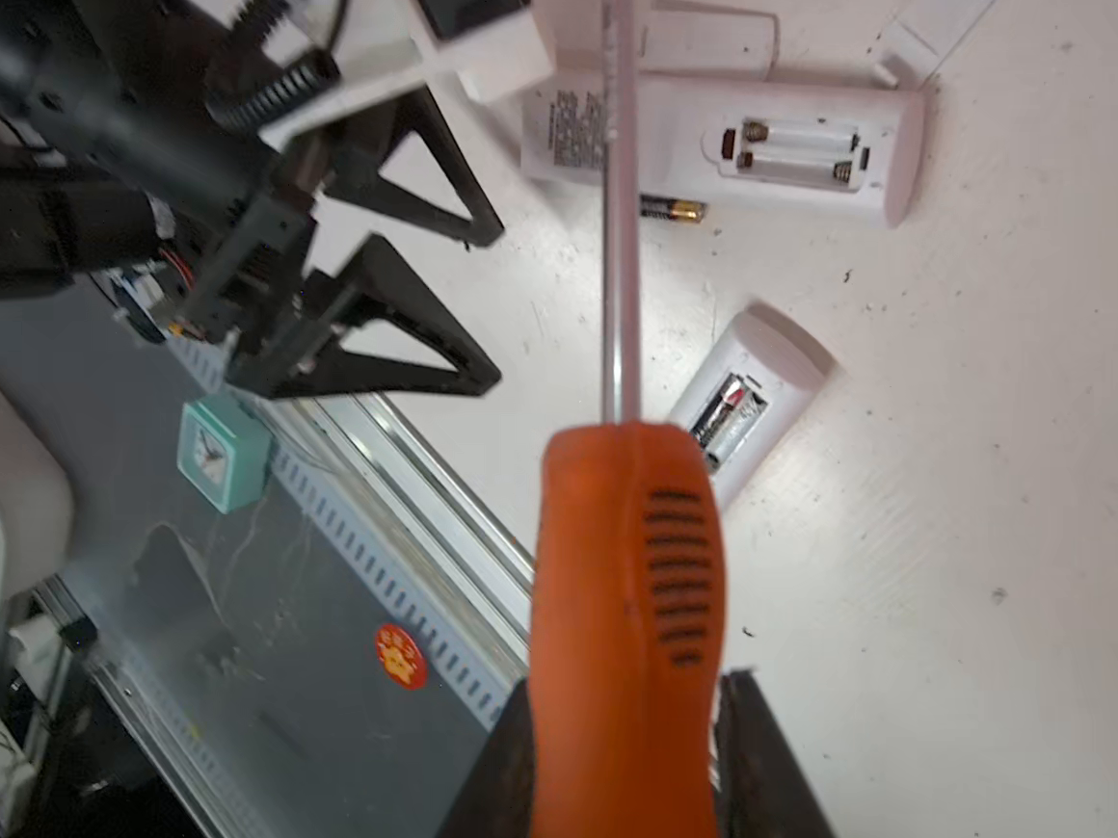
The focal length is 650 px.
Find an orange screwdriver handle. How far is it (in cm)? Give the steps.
Pixel: (627, 618)
Edge pixels: (530, 671), (717, 671)
Size in the image = 717 - 530 = 187 px
True size: about 1.9 cm
Distance from the camera = focal length * true size / size in the image = 650 * 1.9 / 187 = 6.6 cm
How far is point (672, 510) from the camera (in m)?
0.069
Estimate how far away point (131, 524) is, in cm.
59.9
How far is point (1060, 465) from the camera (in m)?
0.262
